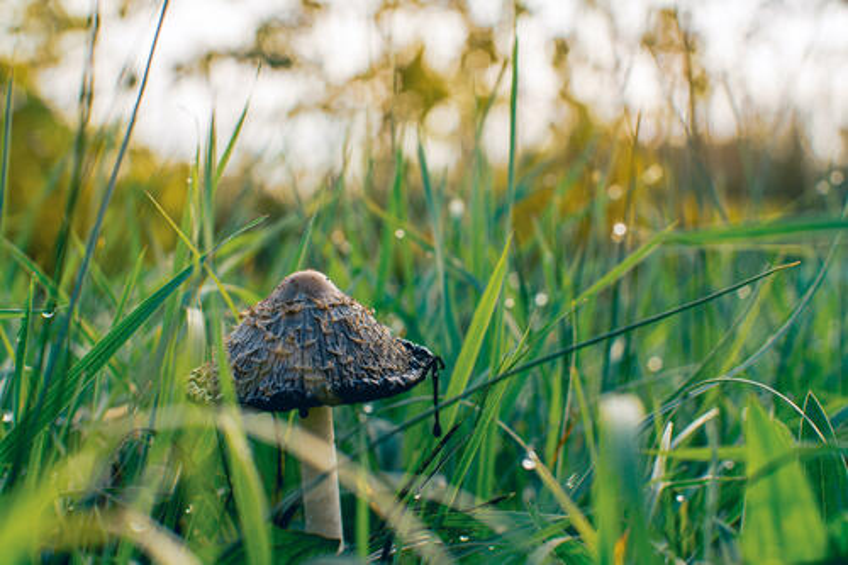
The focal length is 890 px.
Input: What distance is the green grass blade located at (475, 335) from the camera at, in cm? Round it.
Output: I'd estimate 25 centimeters.
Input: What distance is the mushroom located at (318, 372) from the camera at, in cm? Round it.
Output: I'd estimate 22 centimeters.
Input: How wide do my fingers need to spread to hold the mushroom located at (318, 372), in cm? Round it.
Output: Close to 6 centimeters.
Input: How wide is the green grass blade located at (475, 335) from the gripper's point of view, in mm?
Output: It's about 5 millimeters across.
